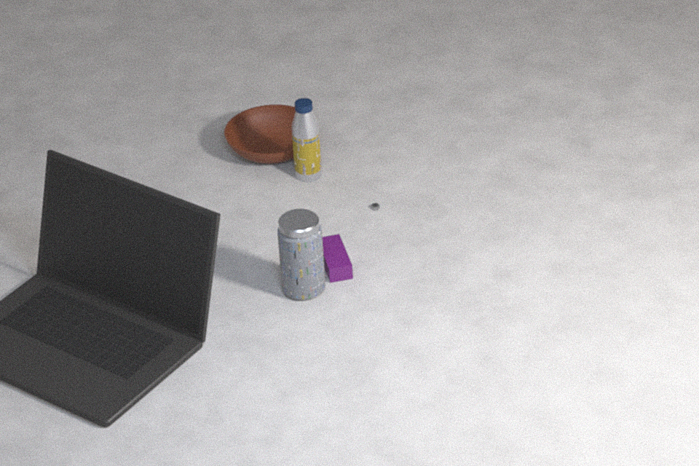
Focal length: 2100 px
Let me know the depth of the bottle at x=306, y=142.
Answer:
Around 3.52 m
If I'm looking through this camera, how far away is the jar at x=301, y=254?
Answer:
Around 3.24 m
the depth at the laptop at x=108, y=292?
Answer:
Around 3.29 m
